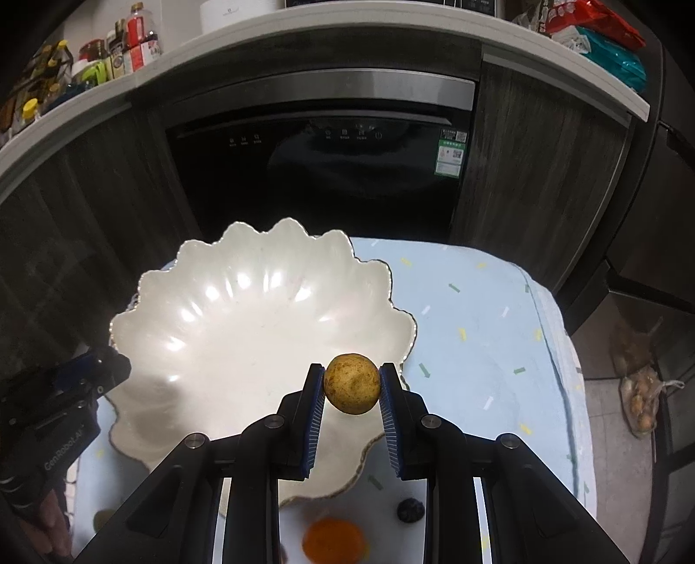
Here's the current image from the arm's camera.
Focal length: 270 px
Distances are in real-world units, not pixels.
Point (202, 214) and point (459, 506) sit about 0.687 meters from each other.
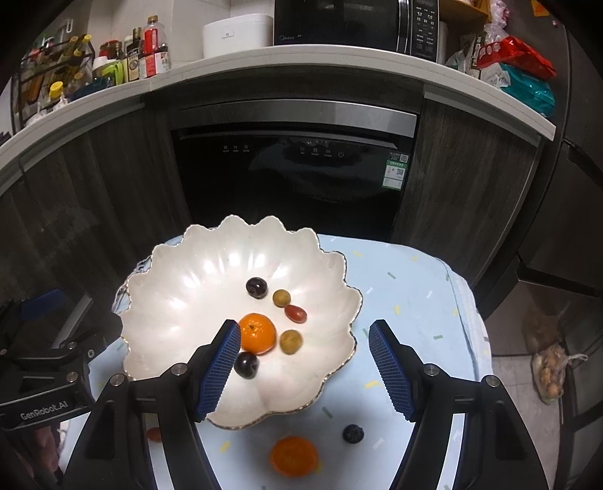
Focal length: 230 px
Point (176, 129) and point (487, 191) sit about 0.774 meters from each other.
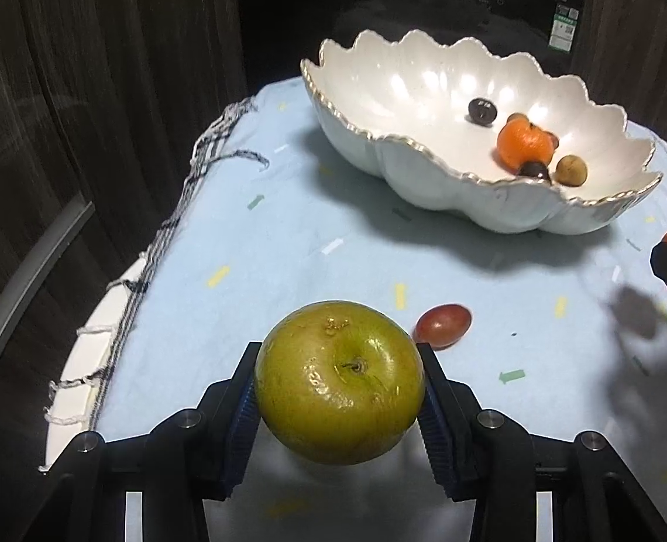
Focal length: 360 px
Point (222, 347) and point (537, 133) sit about 0.258 meters from each other.
